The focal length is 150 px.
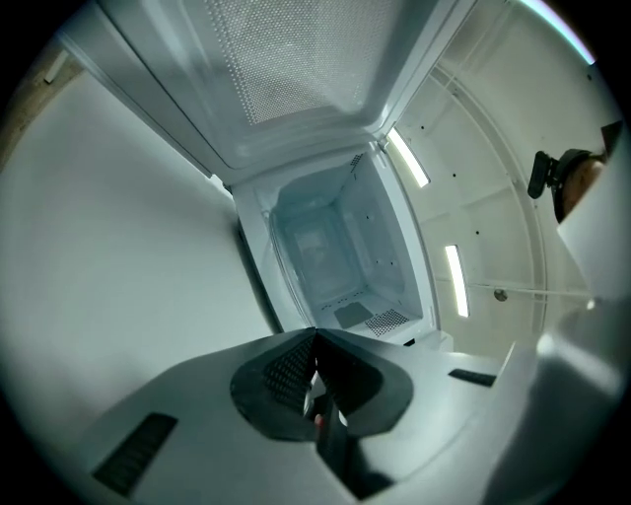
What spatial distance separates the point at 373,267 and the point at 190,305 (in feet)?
1.29

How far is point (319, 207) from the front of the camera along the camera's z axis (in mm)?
438

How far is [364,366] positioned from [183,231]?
0.508ft

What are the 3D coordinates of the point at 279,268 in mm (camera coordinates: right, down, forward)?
(-47, 20, 186)

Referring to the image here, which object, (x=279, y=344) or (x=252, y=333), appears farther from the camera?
(x=252, y=333)

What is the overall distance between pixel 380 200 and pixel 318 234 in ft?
0.80

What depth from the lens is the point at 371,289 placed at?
403 millimetres

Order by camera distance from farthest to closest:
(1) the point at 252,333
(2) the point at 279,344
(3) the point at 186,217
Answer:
(1) the point at 252,333
(3) the point at 186,217
(2) the point at 279,344

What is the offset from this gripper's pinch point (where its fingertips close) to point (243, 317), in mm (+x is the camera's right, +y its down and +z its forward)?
(-84, 13, 27)

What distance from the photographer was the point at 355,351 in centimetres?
7.0

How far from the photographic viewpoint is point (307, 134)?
137 millimetres

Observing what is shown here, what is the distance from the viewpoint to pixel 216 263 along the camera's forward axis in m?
0.13

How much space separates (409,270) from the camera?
21.5 cm

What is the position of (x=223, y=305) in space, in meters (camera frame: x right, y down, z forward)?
(-0.083, 0.047, 0.116)

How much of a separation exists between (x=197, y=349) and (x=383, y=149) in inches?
12.20

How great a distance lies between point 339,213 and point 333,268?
0.17 meters

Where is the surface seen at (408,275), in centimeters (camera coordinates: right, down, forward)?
(15.2, 3.8, 22.2)

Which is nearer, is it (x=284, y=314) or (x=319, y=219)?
(x=284, y=314)

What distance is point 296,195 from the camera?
323 mm

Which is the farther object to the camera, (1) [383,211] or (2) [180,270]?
(1) [383,211]

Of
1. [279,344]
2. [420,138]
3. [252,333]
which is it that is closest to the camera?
[279,344]

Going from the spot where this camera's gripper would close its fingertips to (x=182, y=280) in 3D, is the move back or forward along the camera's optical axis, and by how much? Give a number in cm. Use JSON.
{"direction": "back", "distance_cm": 2.9}

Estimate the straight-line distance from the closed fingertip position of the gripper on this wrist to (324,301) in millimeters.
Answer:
345

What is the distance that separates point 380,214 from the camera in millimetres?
245

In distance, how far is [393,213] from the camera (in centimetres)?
20.4

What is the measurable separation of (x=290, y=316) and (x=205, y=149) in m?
0.21

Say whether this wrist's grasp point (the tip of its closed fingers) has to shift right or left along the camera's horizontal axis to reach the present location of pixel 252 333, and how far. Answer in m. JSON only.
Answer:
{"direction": "left", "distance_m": 0.077}
